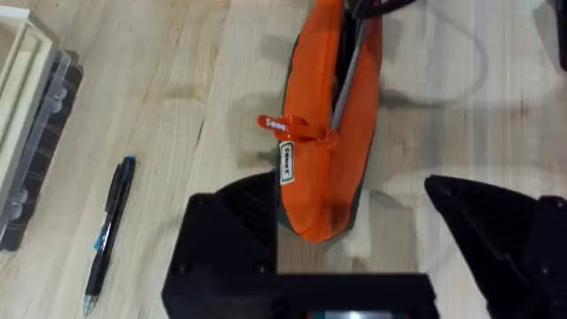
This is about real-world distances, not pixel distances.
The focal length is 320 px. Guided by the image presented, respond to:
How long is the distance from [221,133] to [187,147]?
0.123 ft

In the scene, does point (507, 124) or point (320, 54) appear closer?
point (320, 54)

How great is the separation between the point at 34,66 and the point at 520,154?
0.482m

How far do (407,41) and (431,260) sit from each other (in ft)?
0.787

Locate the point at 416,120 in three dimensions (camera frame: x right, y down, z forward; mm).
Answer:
(144, -44, 343)

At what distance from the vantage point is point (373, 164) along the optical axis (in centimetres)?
32.8

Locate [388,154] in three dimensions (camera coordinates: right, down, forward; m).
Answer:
(0.110, -0.009, 0.332)

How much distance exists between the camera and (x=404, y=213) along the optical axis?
0.316m

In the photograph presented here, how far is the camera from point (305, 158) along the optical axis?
24.0 centimetres

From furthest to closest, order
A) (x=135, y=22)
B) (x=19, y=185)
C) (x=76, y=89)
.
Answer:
1. (x=135, y=22)
2. (x=76, y=89)
3. (x=19, y=185)

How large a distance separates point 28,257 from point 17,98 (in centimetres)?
14.3

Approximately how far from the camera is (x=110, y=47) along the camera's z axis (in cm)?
35.5

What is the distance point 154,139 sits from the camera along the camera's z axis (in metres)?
0.328

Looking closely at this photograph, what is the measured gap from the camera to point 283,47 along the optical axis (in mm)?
361

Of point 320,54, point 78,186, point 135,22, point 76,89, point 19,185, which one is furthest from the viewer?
point 135,22

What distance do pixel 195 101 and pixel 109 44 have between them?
11.9cm

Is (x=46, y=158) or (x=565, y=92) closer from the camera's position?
(x=46, y=158)

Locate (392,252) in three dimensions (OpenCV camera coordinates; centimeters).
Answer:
(10.5, 8.5, 30.6)

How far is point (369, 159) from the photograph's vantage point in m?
0.329

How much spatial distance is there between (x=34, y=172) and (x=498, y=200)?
0.371 metres

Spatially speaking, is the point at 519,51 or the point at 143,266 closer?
the point at 143,266

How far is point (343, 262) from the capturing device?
0.991 ft

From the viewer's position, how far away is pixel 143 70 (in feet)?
1.142
